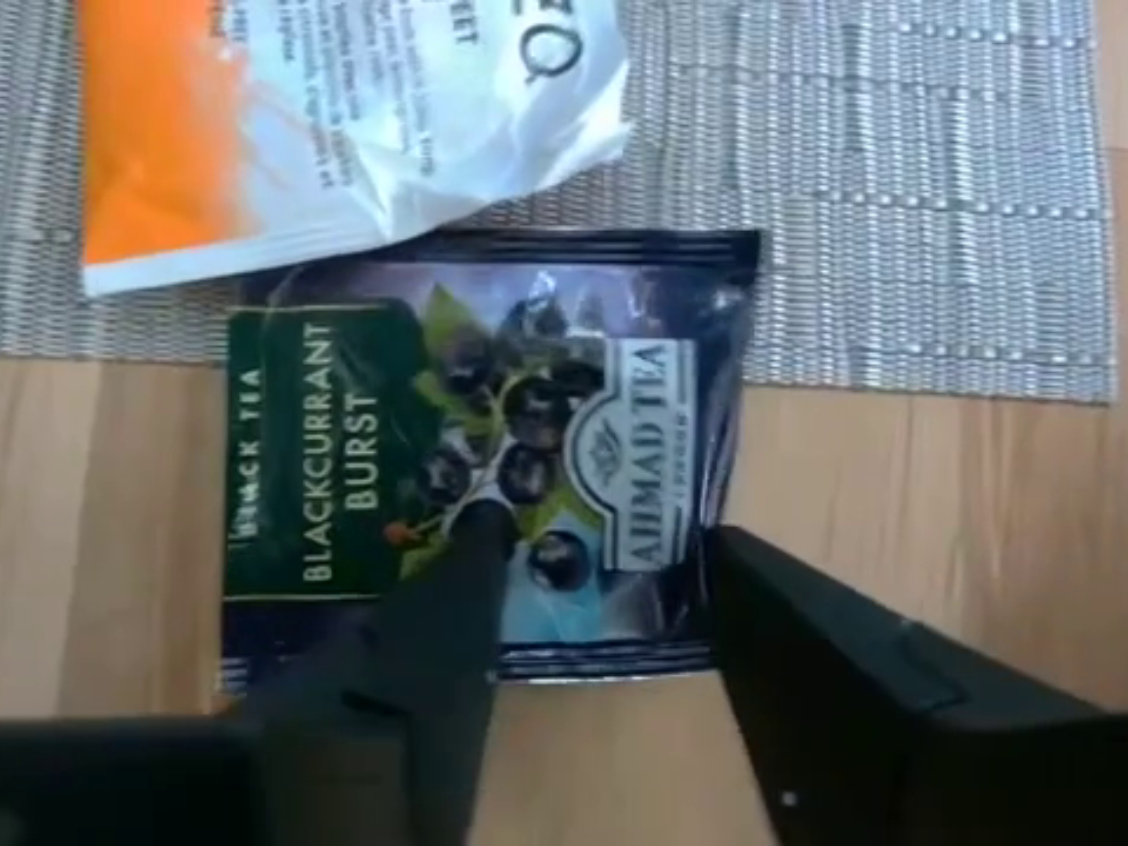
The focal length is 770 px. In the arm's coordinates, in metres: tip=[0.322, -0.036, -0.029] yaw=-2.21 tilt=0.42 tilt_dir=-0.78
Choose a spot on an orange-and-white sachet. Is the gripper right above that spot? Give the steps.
Orange-and-white sachet: at (330, 118)
Going straight down, the gripper lands at: (616, 556)
Offset right in the picture ≈ -0.039 m
Offset up in the picture ≈ 0.056 m
Picture right, in the arm's axes = (cos(yaw), sin(yaw)) = (cos(-2.21), sin(-2.21)) = (-0.597, -0.803)
Picture up, in the arm's axes = (-sin(yaw), cos(yaw)) = (0.803, -0.597)
Move = offset right × picture right + offset up × picture up = -0.039 × (-0.597, -0.803) + 0.056 × (0.803, -0.597) = (0.068, -0.002) m
New position = tip + move = (0.322, -0.036) + (0.068, -0.002) = (0.390, -0.038) m
Distance to move = √(0.068² + (-0.002)²) = 0.068 m
Lined up (within 0.02 m)? 0.068 ≥ 0.02, so no
